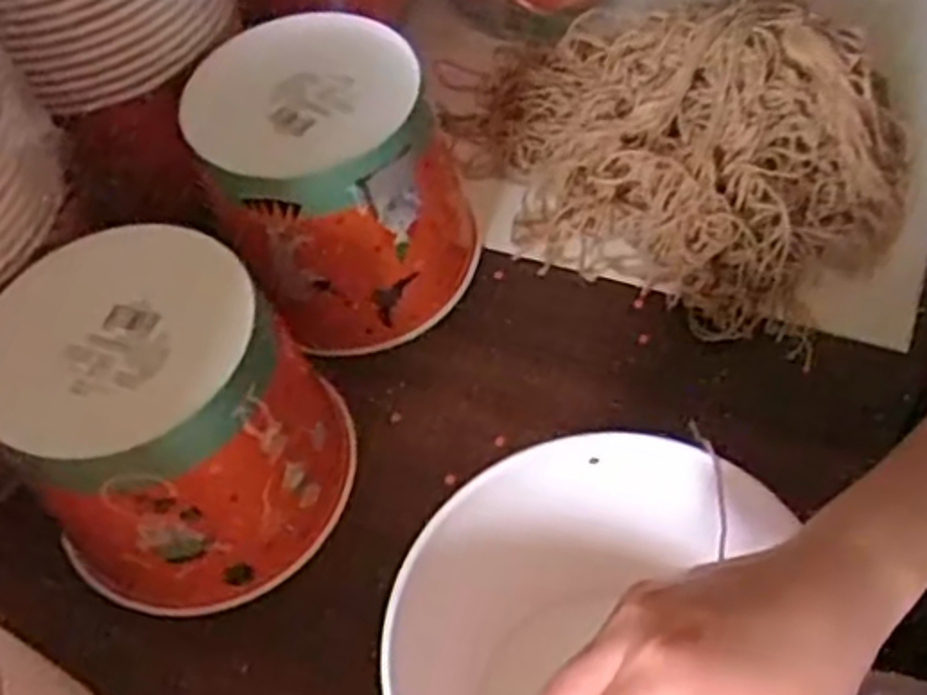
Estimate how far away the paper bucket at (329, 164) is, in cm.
57.8
